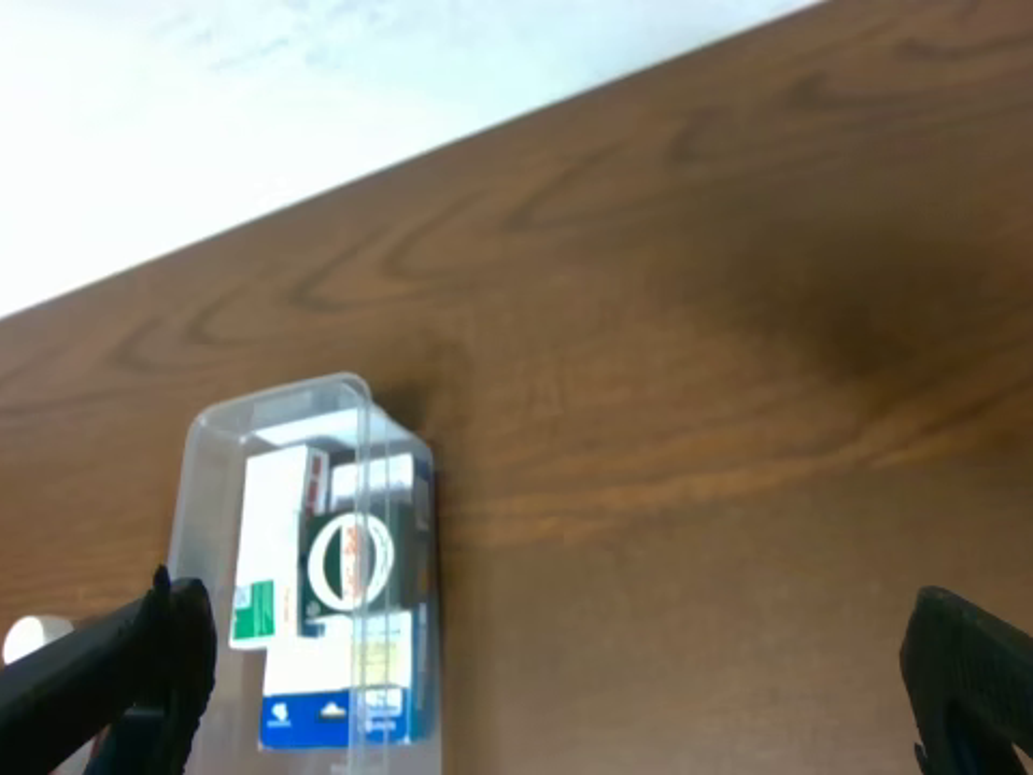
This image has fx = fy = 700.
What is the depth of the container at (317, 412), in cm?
41.8
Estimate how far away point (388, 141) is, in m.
0.583
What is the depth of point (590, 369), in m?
0.470
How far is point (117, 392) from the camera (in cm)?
62.7
